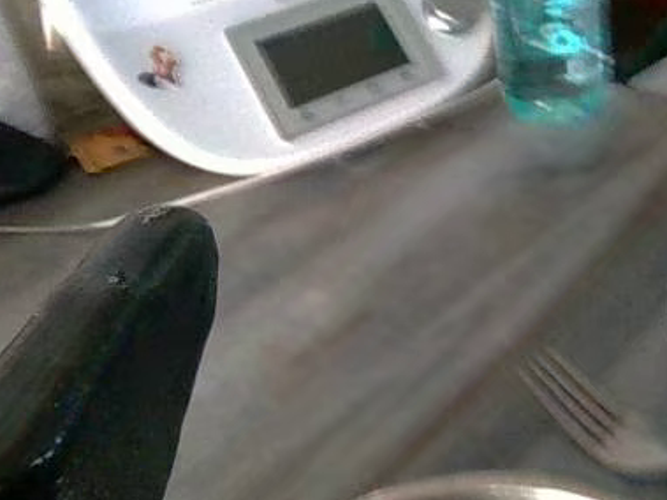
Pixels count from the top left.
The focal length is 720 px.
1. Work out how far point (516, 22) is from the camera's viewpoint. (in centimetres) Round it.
The camera is 42 centimetres from point (516, 22).
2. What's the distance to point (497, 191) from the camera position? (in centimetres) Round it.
Its depth is about 39 centimetres.
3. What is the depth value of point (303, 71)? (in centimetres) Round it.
I'd say 44 centimetres.
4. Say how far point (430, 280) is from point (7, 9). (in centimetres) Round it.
roughly 38 centimetres
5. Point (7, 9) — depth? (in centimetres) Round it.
Roughly 52 centimetres.
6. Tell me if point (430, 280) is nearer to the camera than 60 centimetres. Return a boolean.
True
